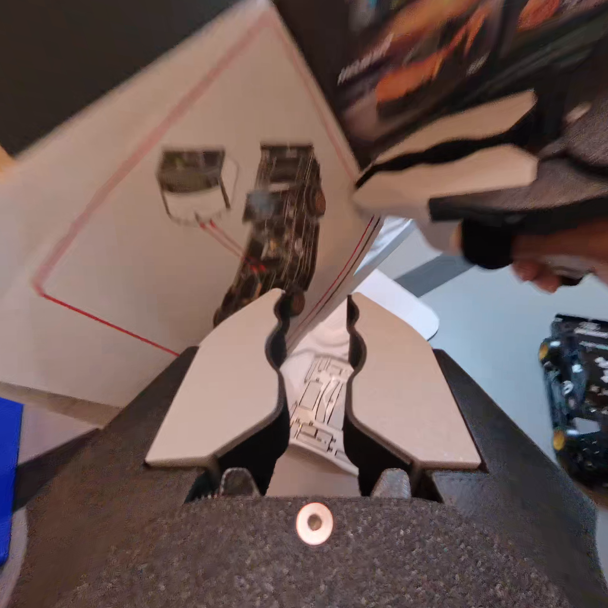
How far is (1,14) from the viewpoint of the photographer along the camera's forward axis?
0.321ft

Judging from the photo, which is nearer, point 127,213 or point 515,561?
point 515,561

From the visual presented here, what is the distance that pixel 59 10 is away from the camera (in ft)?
0.342

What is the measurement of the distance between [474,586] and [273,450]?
0.045 m

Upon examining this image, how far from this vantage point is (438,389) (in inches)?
3.04

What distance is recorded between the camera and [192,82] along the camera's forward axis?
12.5cm

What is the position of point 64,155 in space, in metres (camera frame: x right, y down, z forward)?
(-0.078, -0.048, 0.106)

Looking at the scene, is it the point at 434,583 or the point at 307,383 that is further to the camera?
the point at 307,383

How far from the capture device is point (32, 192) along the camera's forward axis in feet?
0.329

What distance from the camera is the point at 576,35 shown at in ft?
0.490

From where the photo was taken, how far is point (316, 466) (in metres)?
0.275

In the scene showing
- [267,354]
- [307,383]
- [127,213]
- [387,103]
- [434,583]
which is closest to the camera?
[434,583]

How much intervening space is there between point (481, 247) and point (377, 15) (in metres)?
0.119

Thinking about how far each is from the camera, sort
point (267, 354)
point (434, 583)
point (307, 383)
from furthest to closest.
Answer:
1. point (307, 383)
2. point (267, 354)
3. point (434, 583)

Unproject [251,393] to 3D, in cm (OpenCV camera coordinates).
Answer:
(-1.3, 2.3, 7.7)

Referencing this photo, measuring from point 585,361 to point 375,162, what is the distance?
0.274 metres

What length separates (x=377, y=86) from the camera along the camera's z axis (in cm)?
16.0

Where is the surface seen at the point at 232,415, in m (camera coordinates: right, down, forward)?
(-0.017, 0.027, 0.071)

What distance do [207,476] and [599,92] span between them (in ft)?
0.635

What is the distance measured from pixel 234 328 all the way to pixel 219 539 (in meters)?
0.063

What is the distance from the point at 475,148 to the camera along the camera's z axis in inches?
5.86

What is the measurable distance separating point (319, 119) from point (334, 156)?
0.019 m

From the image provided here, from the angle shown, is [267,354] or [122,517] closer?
[122,517]
